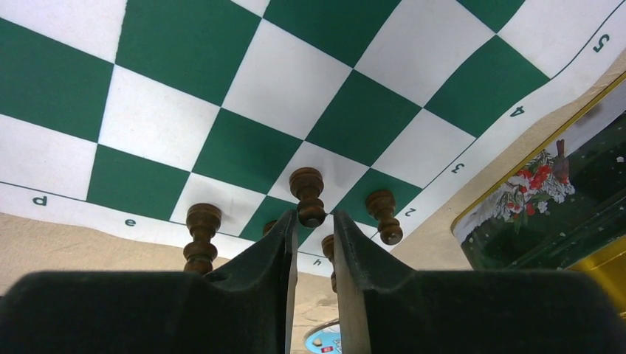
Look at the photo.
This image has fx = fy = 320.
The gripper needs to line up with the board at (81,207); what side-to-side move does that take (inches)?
left by 4.3
